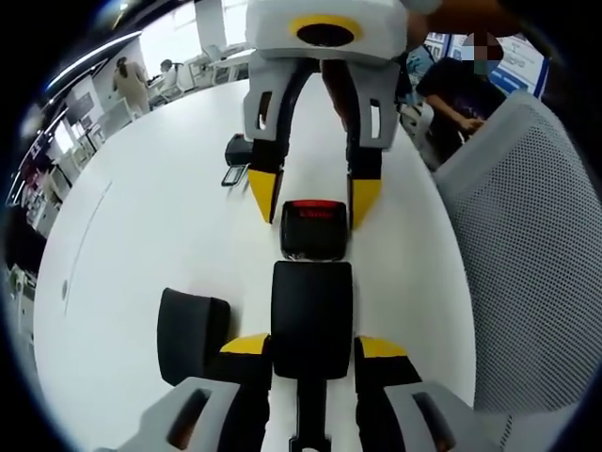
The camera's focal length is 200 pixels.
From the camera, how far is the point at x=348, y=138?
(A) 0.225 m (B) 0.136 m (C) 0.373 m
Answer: B
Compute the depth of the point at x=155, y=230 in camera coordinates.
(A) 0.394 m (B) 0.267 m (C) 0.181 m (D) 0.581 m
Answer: C
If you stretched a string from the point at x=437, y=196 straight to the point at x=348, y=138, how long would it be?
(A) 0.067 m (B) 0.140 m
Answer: B
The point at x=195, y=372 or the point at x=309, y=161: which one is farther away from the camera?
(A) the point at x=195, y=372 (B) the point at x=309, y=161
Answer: B
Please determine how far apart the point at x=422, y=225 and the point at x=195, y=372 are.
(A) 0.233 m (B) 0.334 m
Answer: A
